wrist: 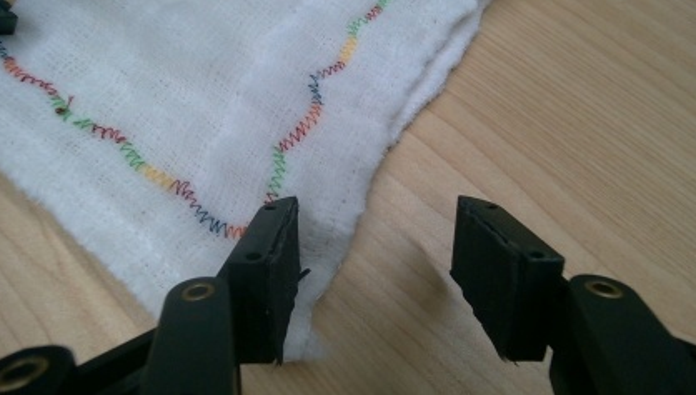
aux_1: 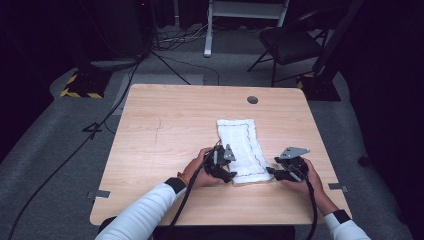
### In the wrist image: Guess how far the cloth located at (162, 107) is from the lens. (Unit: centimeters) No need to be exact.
12

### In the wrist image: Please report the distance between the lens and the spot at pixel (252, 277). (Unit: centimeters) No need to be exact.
6

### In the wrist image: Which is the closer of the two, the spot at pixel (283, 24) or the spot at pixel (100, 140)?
spot at pixel (100, 140)

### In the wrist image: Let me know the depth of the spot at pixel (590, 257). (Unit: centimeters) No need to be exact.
12

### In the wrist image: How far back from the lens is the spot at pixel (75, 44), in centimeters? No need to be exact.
12

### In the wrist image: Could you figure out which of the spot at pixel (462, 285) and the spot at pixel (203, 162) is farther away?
spot at pixel (203, 162)

